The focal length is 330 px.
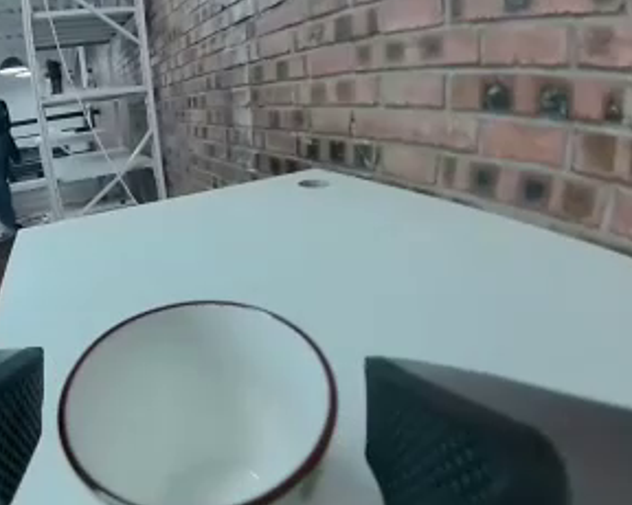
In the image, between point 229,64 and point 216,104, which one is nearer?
point 229,64

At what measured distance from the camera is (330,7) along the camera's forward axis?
21.89 inches

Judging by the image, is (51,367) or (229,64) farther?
(229,64)

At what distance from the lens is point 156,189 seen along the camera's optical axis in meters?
1.672

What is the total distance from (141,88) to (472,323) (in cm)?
171.2

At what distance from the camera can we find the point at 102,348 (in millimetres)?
92

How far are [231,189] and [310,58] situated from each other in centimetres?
34.0

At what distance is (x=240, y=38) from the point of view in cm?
79.0

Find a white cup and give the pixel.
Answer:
(200,413)

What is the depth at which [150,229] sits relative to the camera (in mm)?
408

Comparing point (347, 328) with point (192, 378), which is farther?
point (347, 328)

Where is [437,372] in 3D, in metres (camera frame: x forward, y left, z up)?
(0.084, -0.031, -0.029)

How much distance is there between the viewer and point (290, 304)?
28.4 cm

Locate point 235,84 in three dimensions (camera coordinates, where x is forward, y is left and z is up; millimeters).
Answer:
(878, 214, 495)

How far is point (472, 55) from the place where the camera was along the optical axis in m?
0.425

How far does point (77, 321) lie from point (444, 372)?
26.7 cm

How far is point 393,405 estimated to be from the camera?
0.086 metres
